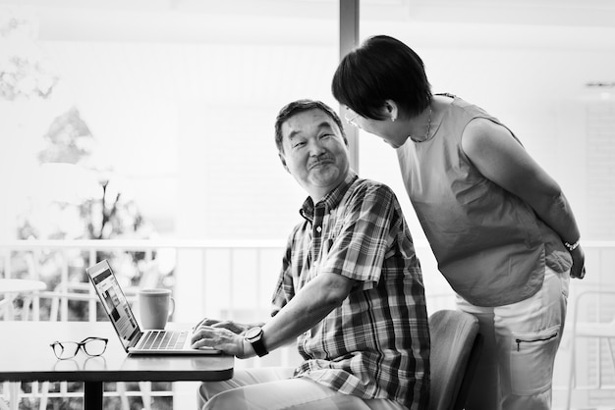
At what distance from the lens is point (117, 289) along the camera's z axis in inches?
70.1

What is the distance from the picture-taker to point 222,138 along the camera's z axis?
23.2 feet

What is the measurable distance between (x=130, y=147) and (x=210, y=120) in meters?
1.10

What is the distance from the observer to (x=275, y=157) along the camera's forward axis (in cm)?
683

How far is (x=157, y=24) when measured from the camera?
17.2 ft

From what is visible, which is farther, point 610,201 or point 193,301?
point 193,301

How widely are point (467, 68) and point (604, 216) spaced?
1674mm

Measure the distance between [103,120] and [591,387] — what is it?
17.1ft

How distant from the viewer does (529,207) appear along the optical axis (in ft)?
5.71

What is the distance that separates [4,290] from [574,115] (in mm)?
4301

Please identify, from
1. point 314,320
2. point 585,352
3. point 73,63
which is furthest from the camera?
point 73,63

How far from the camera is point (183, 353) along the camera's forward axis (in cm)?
155

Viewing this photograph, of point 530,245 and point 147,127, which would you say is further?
point 147,127

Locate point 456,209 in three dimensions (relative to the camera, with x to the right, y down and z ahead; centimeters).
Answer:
(37, 1, 174)

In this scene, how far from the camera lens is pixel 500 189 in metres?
1.72

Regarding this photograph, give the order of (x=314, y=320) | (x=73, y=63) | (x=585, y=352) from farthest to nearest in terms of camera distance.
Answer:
1. (x=73, y=63)
2. (x=585, y=352)
3. (x=314, y=320)

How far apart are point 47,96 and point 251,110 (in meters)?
2.16

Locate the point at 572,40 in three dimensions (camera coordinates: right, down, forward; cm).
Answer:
(201, -125, 534)

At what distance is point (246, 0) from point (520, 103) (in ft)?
7.98

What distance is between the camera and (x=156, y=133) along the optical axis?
779 centimetres

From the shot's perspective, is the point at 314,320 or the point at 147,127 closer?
the point at 314,320

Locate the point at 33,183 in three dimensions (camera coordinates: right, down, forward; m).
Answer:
(-2.56, -0.20, 6.58)

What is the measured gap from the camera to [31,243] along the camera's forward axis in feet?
14.0
